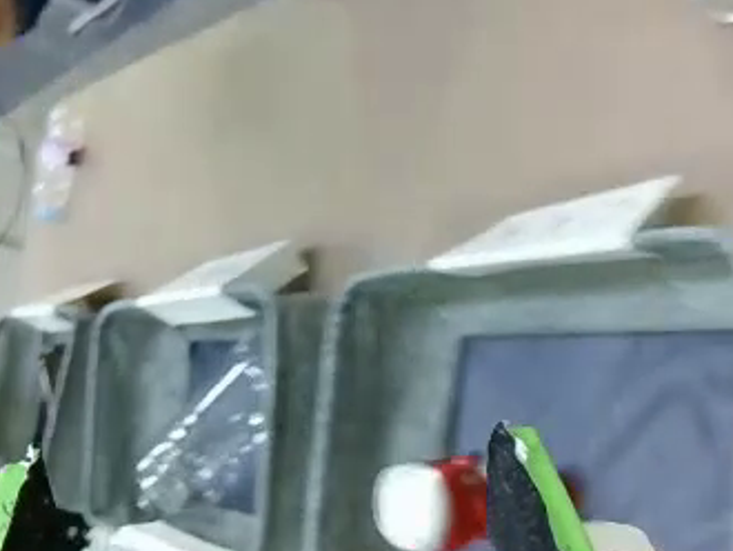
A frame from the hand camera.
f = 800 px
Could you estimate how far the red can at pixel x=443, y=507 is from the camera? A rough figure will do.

41 centimeters

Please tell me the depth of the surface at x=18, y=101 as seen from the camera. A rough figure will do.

401 centimeters

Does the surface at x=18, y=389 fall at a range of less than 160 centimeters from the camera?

yes

